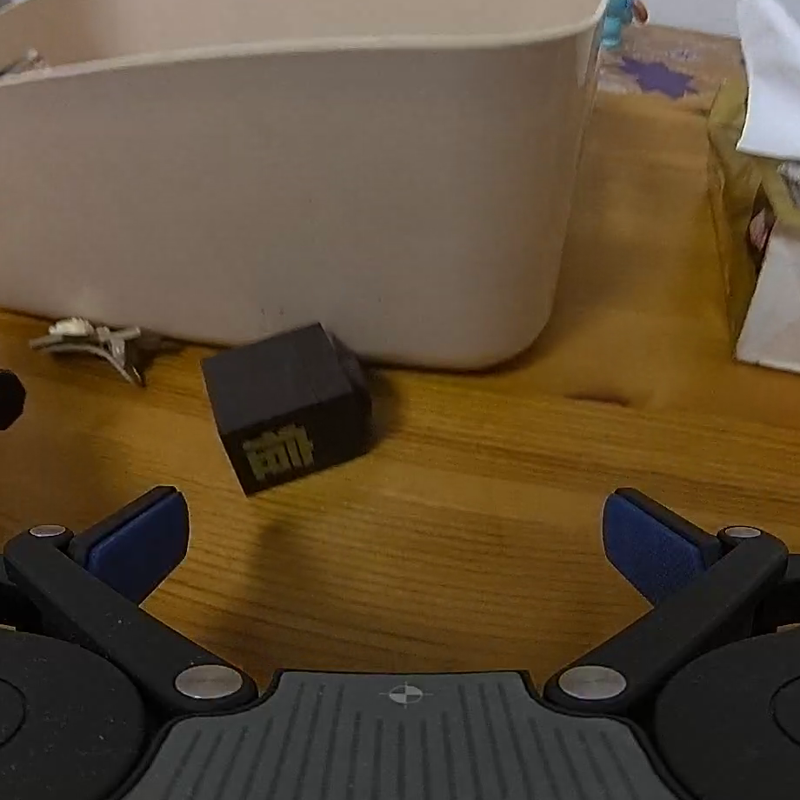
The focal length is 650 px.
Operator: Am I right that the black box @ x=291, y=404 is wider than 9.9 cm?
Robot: Nope
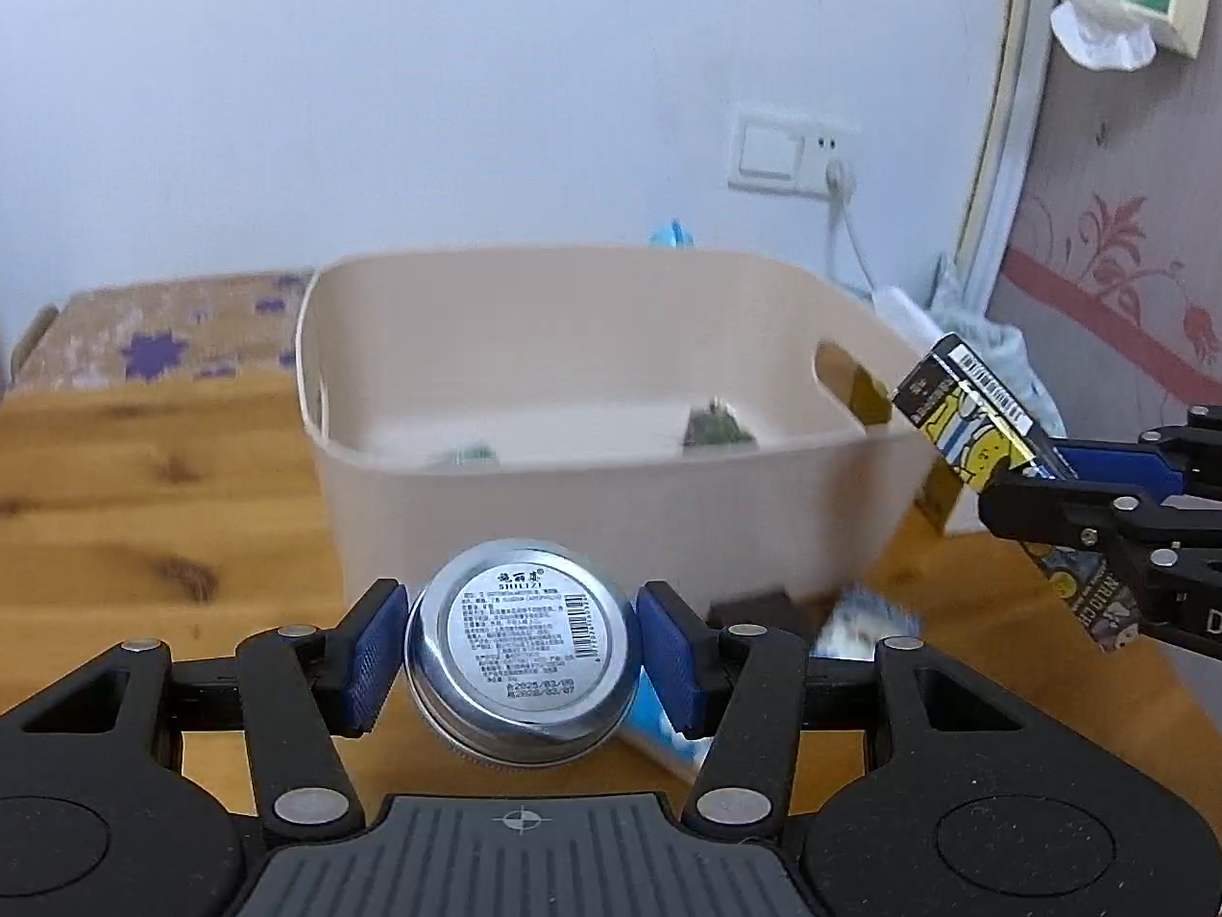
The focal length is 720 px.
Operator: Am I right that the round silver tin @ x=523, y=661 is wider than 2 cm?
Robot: Yep
